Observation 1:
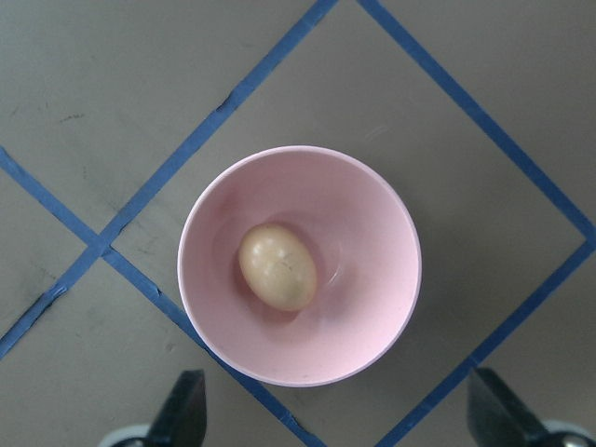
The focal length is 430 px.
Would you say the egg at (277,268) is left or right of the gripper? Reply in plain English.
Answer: For the egg at (277,268), it's left.
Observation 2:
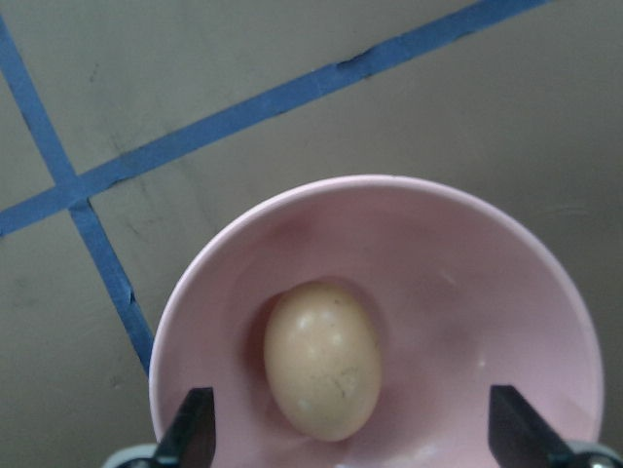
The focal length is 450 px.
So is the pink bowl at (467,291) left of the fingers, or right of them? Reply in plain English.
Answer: Confirmed: right.
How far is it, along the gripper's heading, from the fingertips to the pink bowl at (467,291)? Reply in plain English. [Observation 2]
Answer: 6 millimetres from the fingertips.
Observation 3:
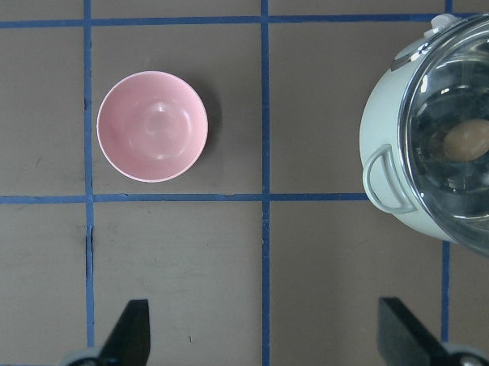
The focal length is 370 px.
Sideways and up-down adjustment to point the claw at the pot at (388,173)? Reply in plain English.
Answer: Approximately 149 millimetres right and 33 millimetres up.
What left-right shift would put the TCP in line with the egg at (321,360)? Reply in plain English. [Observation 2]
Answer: That's 10 millimetres left.
